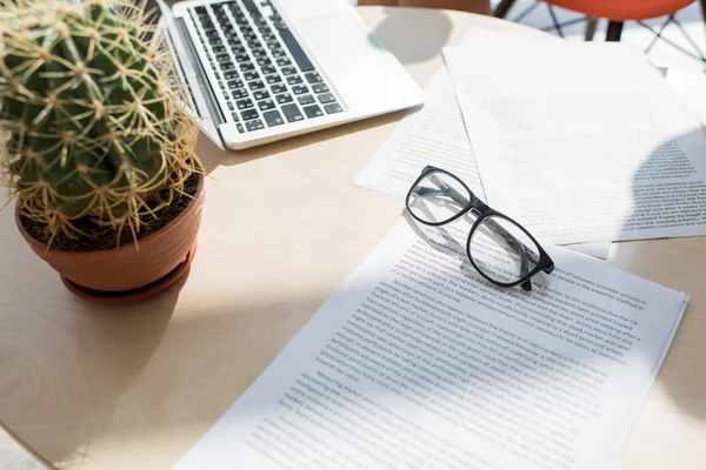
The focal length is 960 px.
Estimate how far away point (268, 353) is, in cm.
72.9
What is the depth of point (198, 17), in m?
1.04
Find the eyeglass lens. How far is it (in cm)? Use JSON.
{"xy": [503, 250], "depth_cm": 79.4}
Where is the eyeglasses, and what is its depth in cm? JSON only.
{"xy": [486, 232], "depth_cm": 80.7}
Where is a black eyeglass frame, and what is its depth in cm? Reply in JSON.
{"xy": [481, 216], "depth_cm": 80.8}
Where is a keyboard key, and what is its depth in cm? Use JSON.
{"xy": [295, 51], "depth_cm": 97.8}
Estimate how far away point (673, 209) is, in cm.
81.8
